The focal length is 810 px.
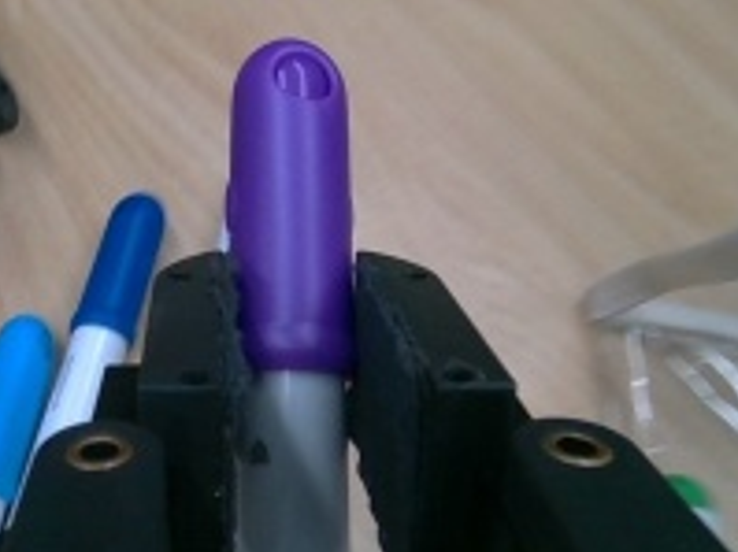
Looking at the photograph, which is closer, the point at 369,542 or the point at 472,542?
the point at 472,542

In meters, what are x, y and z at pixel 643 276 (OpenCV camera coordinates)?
(0.068, 0.000, 0.221)

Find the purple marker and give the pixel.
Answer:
[291, 168]

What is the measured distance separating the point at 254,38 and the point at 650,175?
14.2 cm

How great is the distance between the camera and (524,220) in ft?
0.862

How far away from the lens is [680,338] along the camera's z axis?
0.812 feet

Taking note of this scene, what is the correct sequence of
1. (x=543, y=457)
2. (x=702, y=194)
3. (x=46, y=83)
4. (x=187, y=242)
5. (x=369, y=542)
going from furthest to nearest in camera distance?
1. (x=702, y=194)
2. (x=46, y=83)
3. (x=187, y=242)
4. (x=369, y=542)
5. (x=543, y=457)

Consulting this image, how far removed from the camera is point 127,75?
10.32 inches

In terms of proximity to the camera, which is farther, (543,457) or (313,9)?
(313,9)

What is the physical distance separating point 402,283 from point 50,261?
0.490 feet

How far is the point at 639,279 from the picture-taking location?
0.223m

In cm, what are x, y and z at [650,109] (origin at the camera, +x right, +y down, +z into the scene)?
(9.6, -5.9, 30.3)

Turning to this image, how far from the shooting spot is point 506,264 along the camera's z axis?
25.1 centimetres

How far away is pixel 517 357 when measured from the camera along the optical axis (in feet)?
0.768

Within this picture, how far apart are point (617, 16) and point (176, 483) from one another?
0.999ft

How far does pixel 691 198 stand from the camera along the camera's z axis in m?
0.283

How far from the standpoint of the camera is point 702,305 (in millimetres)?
252

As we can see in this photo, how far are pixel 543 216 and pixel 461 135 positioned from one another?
0.127 ft
